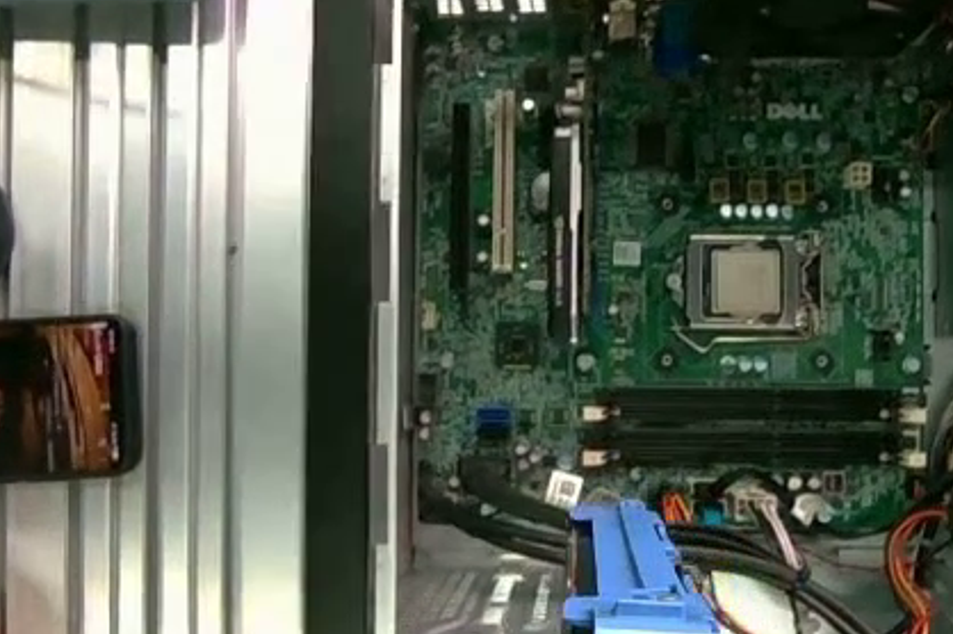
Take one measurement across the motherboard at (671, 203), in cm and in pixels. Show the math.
Actual span ≈ 22.4 cm
Endpoints: (663, 492), (678, 0)
Span in pixels = √((678 − 663)² + (492 − 0)²) = 492 px
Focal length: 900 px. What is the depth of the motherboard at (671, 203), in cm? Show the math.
Distance = focal length × actual span ÷ span in pixels = 900 × 22.4 ÷ 492 = 41.0 cm
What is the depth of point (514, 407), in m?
0.43
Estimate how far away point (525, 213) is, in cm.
43.0
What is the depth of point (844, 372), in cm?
43.2
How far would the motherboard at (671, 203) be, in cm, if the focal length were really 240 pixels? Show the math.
Distance = focal length × actual span ÷ span in pixels = 240 × 22.4 ÷ 492 = 10.9 cm
